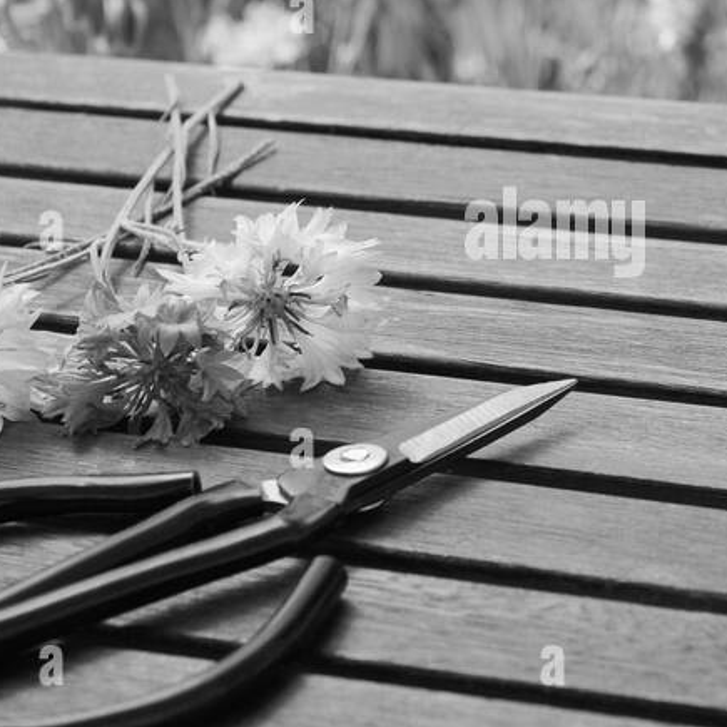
Operator: What's the distance between the scissors at x=104, y=587 and the scissor blade at x=482, y=423?
Robot: 93 mm
Operator: In this picture, how far from the camera is the scissor blade at x=482, y=423?
Robot: 686 mm
Operator: How far does the spot at pixel x=587, y=679 lie from the point of view of this shot?
Robot: 623 mm
Operator: The spot at pixel x=244, y=396 and the spot at pixel x=428, y=719: which is further from the camera?
Robot: The spot at pixel x=244, y=396
